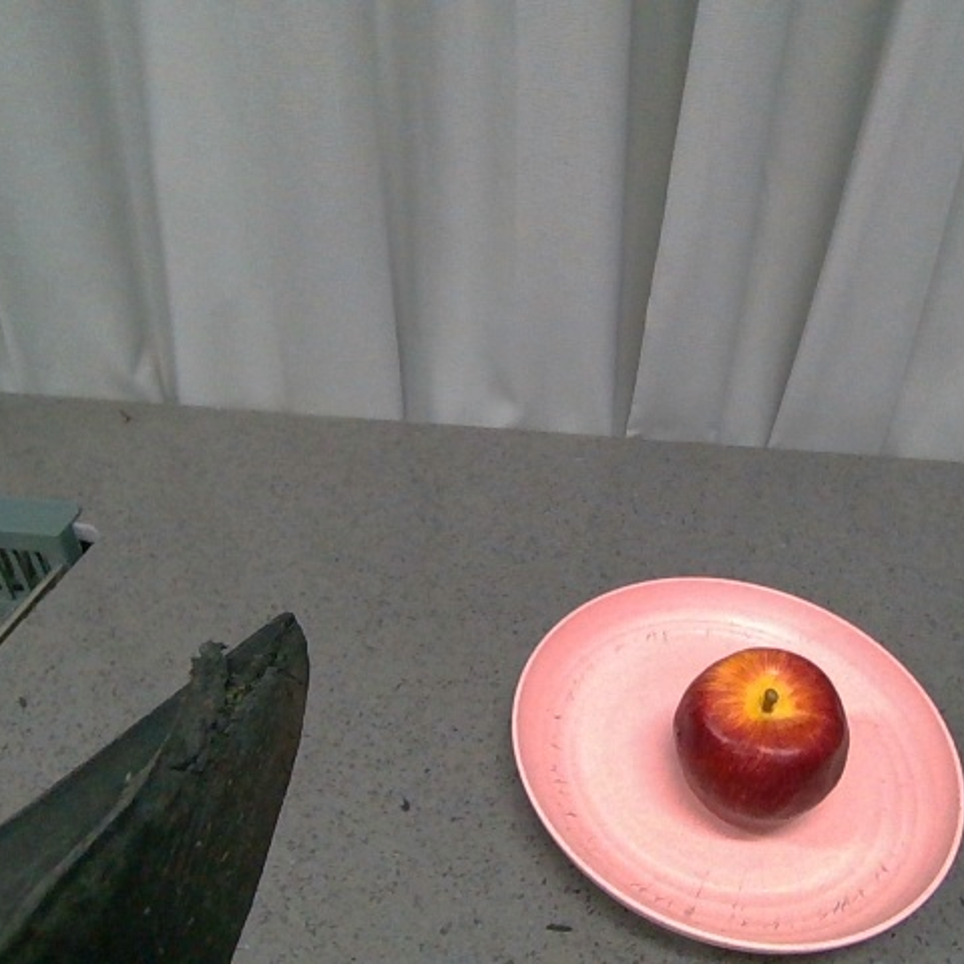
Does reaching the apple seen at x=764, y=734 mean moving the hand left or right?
right

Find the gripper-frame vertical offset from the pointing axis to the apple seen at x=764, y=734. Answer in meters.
0.202 m down

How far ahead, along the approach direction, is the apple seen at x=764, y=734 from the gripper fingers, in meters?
0.174 m

